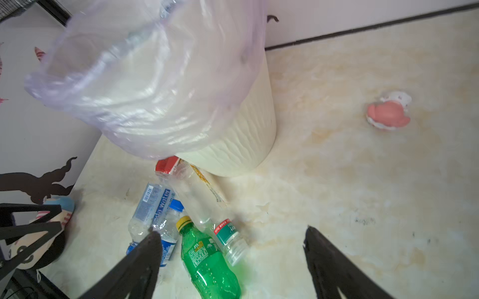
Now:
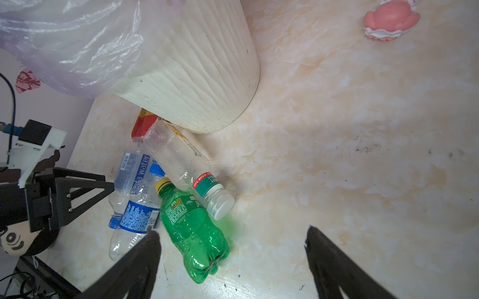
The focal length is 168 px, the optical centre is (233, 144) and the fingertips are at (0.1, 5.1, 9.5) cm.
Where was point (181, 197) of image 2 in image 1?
[202, 240]
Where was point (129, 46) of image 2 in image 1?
[196, 139]
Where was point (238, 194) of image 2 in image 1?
[251, 242]
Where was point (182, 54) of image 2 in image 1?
[227, 135]
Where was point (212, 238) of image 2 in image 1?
[224, 279]
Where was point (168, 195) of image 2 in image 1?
[187, 234]
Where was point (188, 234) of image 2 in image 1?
[208, 278]
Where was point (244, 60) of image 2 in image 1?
[268, 128]
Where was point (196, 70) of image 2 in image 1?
[233, 143]
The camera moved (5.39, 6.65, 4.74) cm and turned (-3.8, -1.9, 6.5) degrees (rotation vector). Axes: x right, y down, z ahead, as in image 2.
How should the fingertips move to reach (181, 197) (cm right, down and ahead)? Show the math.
In image 1: (202, 240)
Lens distortion: small
Without the rotation = (202, 240) rotated by (3.8, 1.9, -6.5) degrees = (219, 228)
Shift in x = 219 − 181 = 38 px
Pixels from centre = 219 − 233 = -14 px
Depth = (focal length × move right − pixels from centre × move ahead) / shift = (168 × 5.39 − (-14) × 4.74) / 38 = (905.52 − (-66.36)) / 38 = 971.88 / 38 = 25.6 cm
Right of the camera ≈ -8.0 cm
Down from the camera ≈ 7.6 cm
Offset = (right, down, depth) − fingertips = (-8.0, 7.6, 25.6) − (0.1, 5.1, 9.5) = (-8.1, 2.5, 16.1) cm
Is that point where the fingertips would close? no
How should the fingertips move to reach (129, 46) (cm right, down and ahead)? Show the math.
In image 1: (196, 139)
Lens distortion: small
Without the rotation = (196, 139) rotated by (3.8, 1.9, -6.5) degrees = (201, 132)
Shift in y = 132 − 46 = 86 px
Pixels from centre = 132 − 144 = -12 px
Depth = (focal length × move down − pixels from centre × move ahead) / shift = (168 × 6.65 − (-12) × 4.74) / 86 = (1117.2 − (-56.88)) / 86 = 1174.08 / 86 = 13.7 cm
Right of the camera ≈ -8.5 cm
Down from the camera ≈ -7.4 cm
Offset = (right, down, depth) − fingertips = (-8.5, -7.4, 13.7) − (0.1, 5.1, 9.5) = (-8.6, -12.5, 4.2) cm
Is that point where the fingertips would close? no
